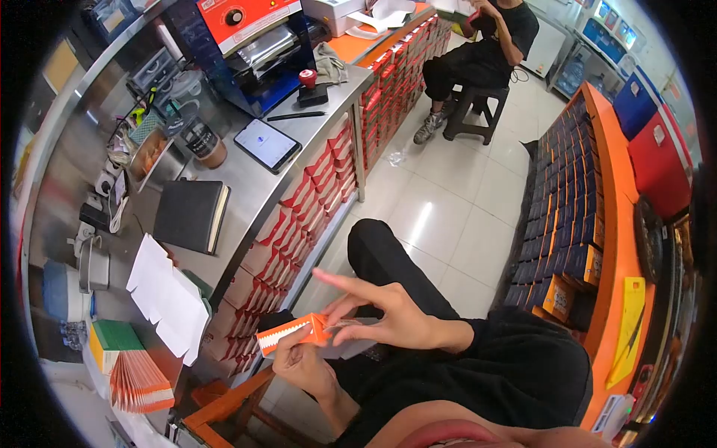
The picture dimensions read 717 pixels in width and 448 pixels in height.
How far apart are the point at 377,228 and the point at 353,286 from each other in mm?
413

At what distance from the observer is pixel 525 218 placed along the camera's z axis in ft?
3.523

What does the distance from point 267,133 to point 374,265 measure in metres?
0.400

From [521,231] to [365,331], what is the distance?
48.95 inches

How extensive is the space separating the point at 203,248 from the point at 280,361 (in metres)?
0.258

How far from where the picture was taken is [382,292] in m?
0.227

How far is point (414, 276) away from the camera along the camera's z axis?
0.577 metres

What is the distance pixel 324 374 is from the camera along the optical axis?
241mm

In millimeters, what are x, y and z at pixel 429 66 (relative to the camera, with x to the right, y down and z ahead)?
(316, -721, 846)

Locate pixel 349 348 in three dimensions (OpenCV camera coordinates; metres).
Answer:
(-0.027, 0.288, 0.461)

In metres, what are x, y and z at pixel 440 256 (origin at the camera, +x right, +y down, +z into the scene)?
(0.435, 0.192, 1.194)

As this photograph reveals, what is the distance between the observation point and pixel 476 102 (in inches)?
56.87

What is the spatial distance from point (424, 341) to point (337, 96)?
19.46 inches

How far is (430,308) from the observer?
1.689 feet

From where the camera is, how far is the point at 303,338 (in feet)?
0.768

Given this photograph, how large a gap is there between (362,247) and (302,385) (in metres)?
0.417

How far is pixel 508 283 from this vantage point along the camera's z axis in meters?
0.948

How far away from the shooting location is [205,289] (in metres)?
0.343
